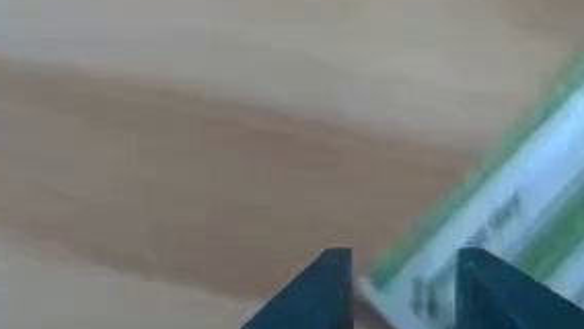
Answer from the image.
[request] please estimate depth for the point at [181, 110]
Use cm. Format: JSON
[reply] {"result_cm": 12.2}
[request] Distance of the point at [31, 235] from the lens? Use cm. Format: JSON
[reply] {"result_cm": 11.8}
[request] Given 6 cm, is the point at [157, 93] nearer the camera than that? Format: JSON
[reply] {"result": false}
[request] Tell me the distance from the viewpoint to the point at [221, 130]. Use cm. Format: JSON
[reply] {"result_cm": 12.2}
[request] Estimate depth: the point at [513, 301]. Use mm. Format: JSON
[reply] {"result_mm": 81}
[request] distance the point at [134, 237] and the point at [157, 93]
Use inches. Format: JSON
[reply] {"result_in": 1.0}
